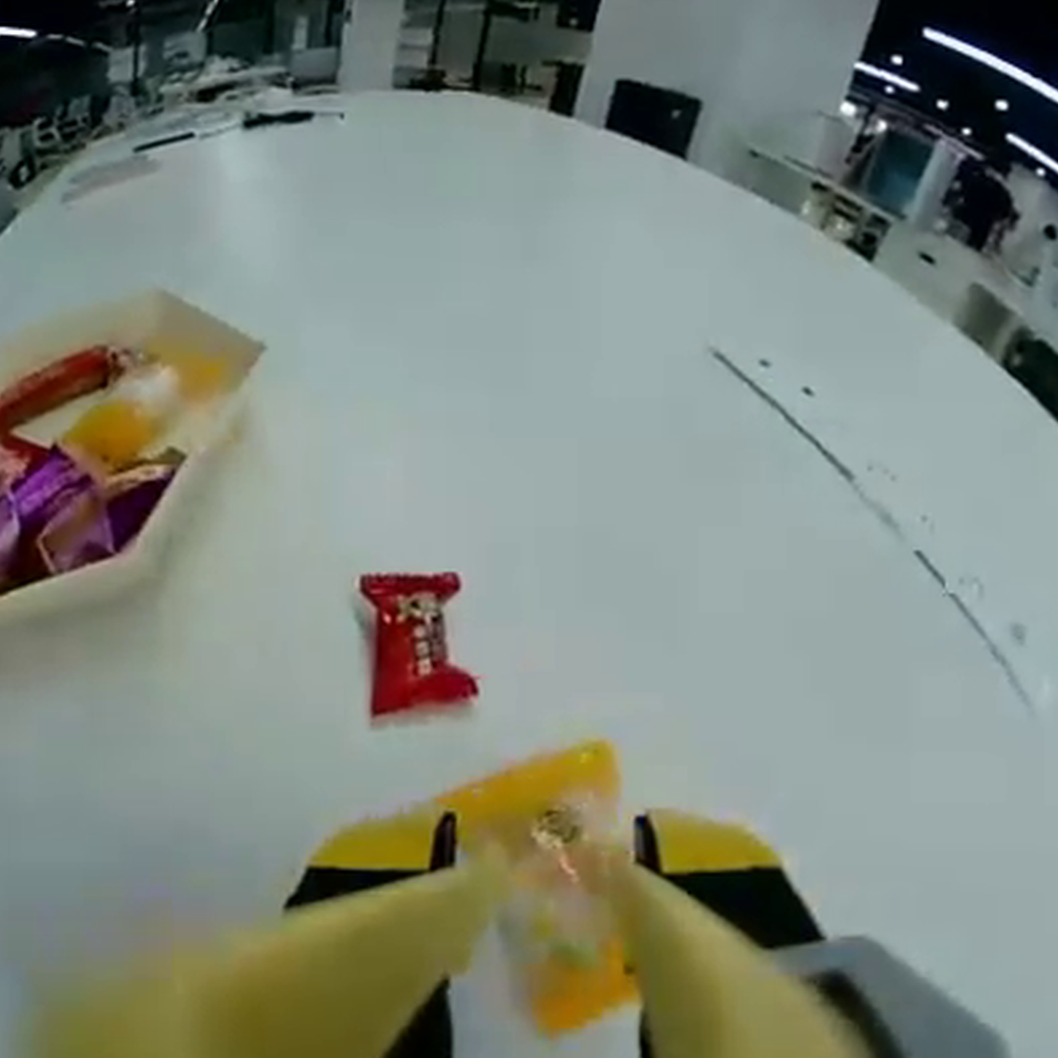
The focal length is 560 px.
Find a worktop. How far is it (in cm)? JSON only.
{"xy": [586, 484], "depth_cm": 22.6}
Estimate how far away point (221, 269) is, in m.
0.302
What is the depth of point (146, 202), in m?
0.396
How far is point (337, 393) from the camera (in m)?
0.235
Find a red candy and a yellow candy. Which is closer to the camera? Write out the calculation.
Red candy: at (414, 645), depth ≈ 15.4 cm
Yellow candy: at (554, 914), depth ≈ 11.5 cm
Compare the depths: 11.5 < 15.4
Answer: yellow candy
